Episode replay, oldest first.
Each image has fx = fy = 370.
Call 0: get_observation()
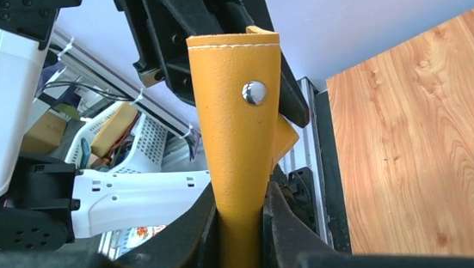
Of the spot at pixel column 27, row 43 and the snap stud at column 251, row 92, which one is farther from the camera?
the spot at pixel column 27, row 43

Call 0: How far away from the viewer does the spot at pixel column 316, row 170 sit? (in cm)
roughly 59.8 cm

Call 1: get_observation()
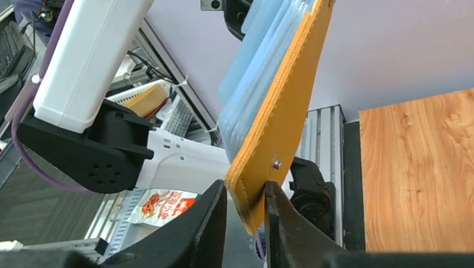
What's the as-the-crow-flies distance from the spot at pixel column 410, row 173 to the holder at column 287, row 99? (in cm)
roughly 53.3 cm

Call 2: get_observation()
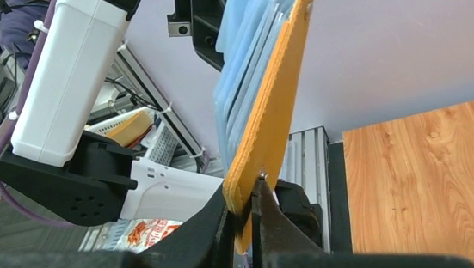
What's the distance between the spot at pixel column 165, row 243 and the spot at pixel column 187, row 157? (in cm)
roughly 84.7 cm

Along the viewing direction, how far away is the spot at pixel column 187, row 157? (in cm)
roughly 92.6 cm

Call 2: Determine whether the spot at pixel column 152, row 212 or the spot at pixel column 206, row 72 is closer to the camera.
the spot at pixel column 152, row 212

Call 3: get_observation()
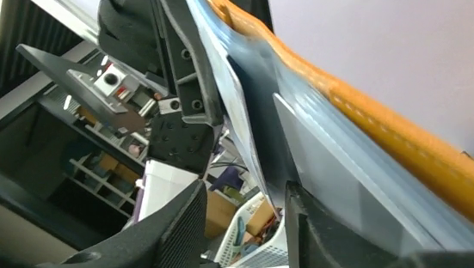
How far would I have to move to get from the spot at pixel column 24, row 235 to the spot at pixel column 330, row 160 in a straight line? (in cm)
roughly 463.3 cm

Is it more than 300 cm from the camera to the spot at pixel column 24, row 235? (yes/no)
yes

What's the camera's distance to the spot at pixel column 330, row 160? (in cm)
roughly 9.6 cm

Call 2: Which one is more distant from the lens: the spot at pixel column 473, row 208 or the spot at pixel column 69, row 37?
the spot at pixel column 473, row 208

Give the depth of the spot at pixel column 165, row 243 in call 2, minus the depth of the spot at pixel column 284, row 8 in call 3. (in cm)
-49.9 cm

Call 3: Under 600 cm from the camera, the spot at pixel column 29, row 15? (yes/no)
yes

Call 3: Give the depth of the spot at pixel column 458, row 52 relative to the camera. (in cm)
roughly 52.9 cm

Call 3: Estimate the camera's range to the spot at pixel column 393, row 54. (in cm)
roughly 56.6 cm

